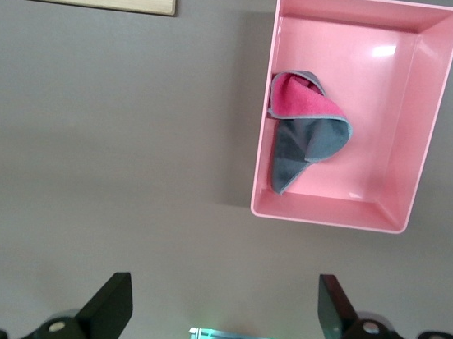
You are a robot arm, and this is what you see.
The cloth at <307, 124> is positioned to the gripper's right.
To aim directly at the cloth at <307, 124>, the end effector must shift, in its own camera frame, up.
Moving straight along its axis, the tool tip reaches the level of the cloth at <307, 124> after 38.7 centimetres.
